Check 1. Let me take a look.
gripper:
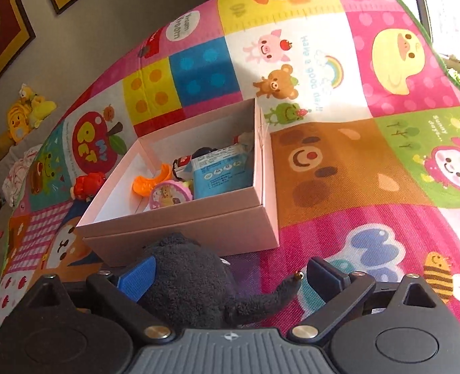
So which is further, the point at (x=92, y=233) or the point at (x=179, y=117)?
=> Looks like the point at (x=179, y=117).
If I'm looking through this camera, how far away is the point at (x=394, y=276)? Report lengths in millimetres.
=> Looks like 142mm.
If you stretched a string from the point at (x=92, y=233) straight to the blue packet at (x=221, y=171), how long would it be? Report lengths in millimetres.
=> ~149mm
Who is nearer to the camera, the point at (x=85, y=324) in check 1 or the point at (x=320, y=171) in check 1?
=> That's the point at (x=85, y=324) in check 1.
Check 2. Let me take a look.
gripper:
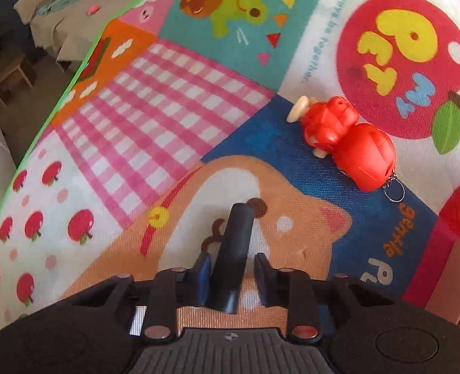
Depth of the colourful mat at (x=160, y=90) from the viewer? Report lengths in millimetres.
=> Close to 265mm.
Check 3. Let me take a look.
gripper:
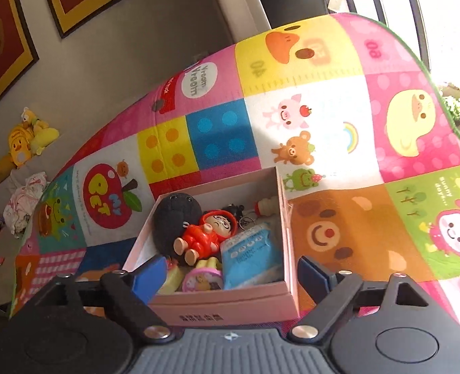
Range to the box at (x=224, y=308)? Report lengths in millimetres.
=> 225mm from the camera.
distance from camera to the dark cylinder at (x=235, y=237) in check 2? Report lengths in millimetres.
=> 148mm or so.
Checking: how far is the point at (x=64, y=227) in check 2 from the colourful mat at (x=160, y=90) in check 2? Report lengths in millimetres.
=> 180mm
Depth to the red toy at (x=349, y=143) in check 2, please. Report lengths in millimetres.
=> I'd estimate 168mm.
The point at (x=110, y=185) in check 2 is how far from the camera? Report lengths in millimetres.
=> Roughly 206mm.
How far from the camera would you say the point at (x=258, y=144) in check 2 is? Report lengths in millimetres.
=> Maybe 216mm.
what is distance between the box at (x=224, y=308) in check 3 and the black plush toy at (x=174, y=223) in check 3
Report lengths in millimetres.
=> ~138mm
